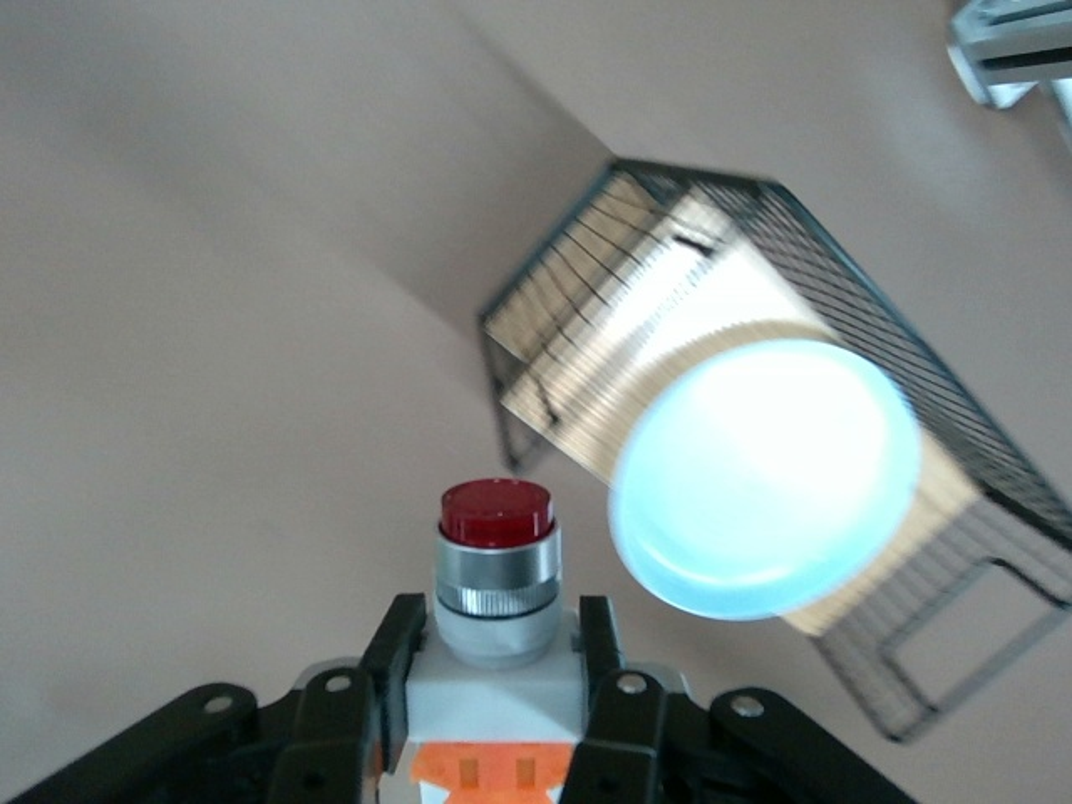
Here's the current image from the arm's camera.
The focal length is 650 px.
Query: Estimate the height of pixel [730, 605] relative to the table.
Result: Its height is 0.170 m.
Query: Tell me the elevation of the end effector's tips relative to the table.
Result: The tips are 0.364 m up.
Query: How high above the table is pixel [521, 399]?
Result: It's 0.158 m up.
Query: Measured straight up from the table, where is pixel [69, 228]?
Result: Its height is 0.000 m.
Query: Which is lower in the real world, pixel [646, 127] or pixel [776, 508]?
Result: Pixel [646, 127] is lower.
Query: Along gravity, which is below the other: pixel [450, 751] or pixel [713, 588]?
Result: It's pixel [713, 588].
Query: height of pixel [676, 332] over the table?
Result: It's 0.160 m up.
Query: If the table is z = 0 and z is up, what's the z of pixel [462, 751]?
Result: Its height is 0.394 m.
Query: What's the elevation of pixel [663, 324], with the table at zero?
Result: It's 0.161 m up.
